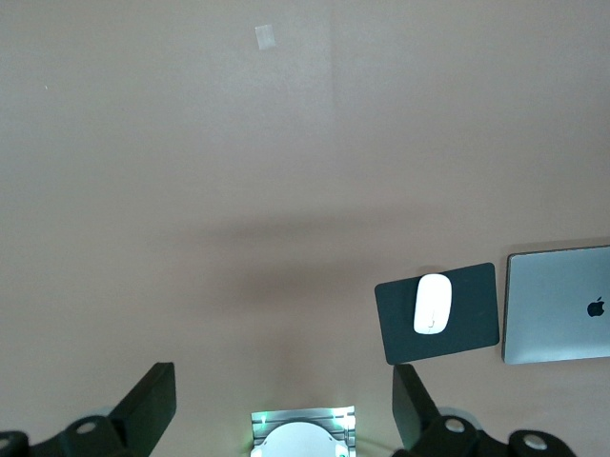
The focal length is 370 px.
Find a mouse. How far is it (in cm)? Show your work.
Pixel: (433, 302)
Edge pixels: (415, 302), (449, 305)
Span in pixels = √((449 - 415)² + (305 - 302)²) = 34 px
Real span ≈ 5.8 cm
Depth = focal length · real span / span in pixels = 370 · 5.8 / 34 = 63.1 cm
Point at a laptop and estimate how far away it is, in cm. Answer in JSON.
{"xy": [558, 289], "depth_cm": 62.5}
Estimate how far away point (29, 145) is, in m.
0.56
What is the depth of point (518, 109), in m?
0.55
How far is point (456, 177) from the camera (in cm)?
58.0
